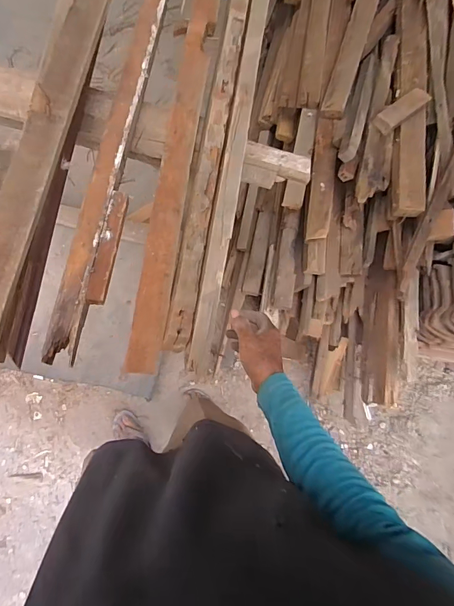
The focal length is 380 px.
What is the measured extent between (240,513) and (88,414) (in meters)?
1.172

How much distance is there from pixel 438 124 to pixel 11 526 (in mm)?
1873

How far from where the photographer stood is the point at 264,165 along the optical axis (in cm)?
77.9

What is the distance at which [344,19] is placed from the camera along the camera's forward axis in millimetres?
1284

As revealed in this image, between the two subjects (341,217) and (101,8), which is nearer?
(101,8)

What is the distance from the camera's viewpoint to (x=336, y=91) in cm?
118.5

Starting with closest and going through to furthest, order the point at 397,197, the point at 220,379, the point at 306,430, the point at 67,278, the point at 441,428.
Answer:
the point at 306,430 < the point at 67,278 < the point at 397,197 < the point at 220,379 < the point at 441,428

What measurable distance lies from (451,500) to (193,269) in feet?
5.027

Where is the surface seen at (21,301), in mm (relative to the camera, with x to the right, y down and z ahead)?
(-346, -2, 585)

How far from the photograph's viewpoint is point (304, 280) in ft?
4.079

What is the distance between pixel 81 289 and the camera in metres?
0.579

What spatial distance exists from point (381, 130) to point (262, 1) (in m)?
0.491

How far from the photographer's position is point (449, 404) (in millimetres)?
1622

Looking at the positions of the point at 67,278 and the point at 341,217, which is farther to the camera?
the point at 341,217

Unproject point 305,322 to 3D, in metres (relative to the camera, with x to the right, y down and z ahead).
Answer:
(0.243, 0.062, 1.280)

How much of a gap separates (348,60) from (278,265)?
665mm

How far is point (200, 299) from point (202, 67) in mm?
493

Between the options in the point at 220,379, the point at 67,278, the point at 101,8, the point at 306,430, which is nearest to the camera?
the point at 306,430

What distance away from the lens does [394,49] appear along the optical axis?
1.186m

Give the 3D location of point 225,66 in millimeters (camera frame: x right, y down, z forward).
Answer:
(-8, -479, 759)

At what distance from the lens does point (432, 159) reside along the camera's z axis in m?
1.158

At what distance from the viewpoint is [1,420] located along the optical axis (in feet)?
4.271

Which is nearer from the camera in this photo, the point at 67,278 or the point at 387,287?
the point at 67,278
